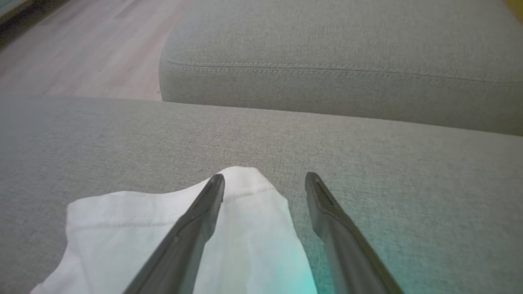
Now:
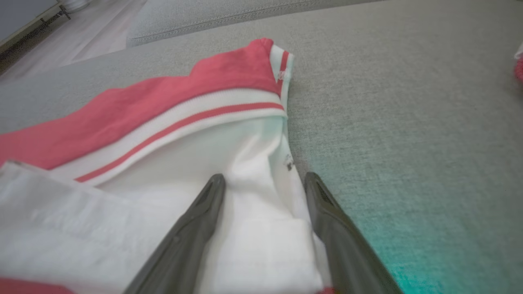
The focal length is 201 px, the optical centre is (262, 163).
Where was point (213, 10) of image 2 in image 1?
[285, 52]
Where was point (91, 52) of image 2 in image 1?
[134, 15]
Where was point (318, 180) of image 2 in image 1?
on the gripper
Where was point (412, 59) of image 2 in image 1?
out of view
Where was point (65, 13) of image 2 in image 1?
out of view
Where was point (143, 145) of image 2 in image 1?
out of view
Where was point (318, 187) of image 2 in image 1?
on the gripper
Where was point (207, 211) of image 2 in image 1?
on the gripper
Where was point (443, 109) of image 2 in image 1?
out of view
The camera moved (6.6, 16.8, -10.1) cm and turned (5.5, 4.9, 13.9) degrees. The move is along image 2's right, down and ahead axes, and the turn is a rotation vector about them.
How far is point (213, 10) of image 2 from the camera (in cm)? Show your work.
Same point in image 1: (285, 52)
Lens distortion: small
Corrected for the turn = (285, 52) rotated by (-5.5, -4.9, -13.9) degrees = (243, 76)
Parallax in y = 76 - 10 = 66 px
Pixels from centre = 76 - 163 = -87 px
Depth = (focal length * move down - pixels from centre * move ahead) / parallax = (201 * 16.8 - (-87) * (-10.1)) / 66 = (3376.8 - 878.7) / 66 = 2498.1 / 66 = 37.9 cm
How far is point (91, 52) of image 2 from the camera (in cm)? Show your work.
Same point in image 1: (134, 15)
Lens distortion: too large to triangulate
Depth ~ 130.1 cm
